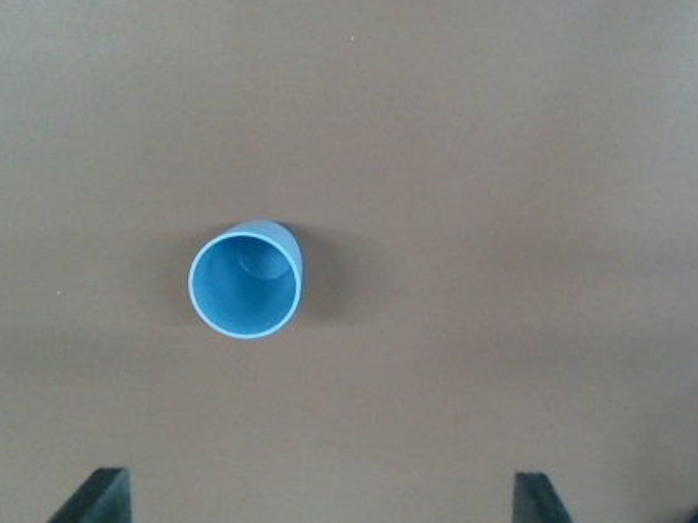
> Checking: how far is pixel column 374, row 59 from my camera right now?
It's 521mm away.
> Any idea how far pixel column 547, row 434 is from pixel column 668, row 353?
Around 131mm.
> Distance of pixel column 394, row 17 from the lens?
Estimated at 513mm.
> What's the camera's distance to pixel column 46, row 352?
Somewhere near 596mm.
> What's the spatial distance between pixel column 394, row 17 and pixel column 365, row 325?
The distance is about 260mm.
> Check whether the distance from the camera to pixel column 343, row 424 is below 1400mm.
Yes
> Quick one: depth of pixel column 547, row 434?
Estimated at 599mm.
